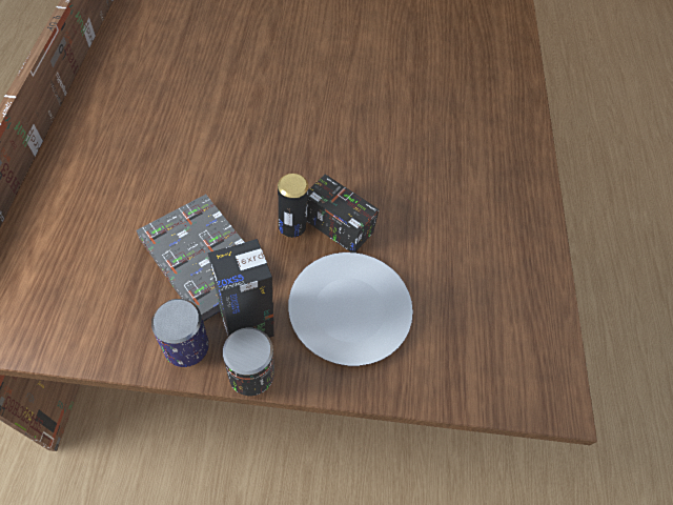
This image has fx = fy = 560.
Not the pixel distance, the real one: how far is the book @ (189, 248) from the can @ (292, 204) (cm)?
20.4 cm.

What's the depth of the can @ (292, 204) in this frame (cm)?
97.4 cm.

What distance separates the book @ (189, 248) from the camera (cm)?
100.5 cm.

Please report the distance between the lens and the plate @ (350, 308). Report lengths in cm.
99.7 cm.

